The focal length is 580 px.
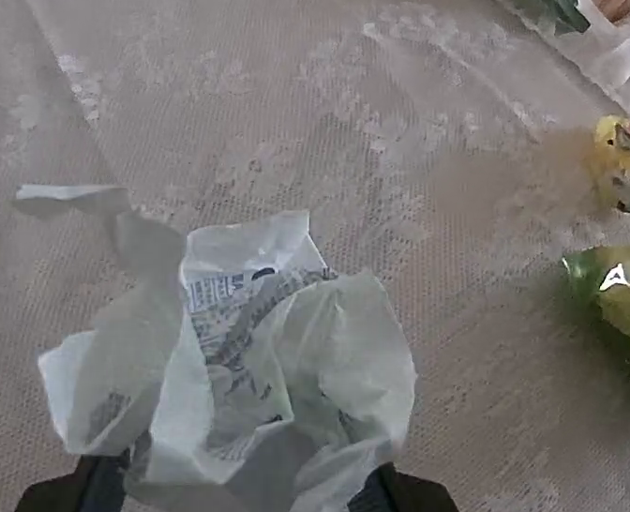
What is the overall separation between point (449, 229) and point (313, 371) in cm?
15.8

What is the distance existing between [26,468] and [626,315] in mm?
229

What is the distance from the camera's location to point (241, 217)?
0.234 m

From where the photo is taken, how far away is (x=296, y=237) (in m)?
0.127

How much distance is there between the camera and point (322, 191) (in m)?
0.246

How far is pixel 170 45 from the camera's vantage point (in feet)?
0.915

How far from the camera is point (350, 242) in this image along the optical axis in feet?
0.772

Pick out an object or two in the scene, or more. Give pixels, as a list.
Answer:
- crumpled white plastic wad [232, 345]

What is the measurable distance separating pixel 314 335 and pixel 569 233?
195mm

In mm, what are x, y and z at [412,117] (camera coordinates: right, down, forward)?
(49, -68, 278)

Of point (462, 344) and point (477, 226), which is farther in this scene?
point (477, 226)

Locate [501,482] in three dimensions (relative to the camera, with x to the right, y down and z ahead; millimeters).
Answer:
(71, 82, 195)

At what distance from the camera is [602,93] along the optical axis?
321mm

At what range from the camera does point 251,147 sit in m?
0.253

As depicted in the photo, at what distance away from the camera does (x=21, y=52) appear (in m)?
0.263

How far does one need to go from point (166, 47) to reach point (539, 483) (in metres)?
0.264

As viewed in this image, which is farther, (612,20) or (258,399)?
(612,20)

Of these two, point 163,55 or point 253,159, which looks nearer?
point 253,159
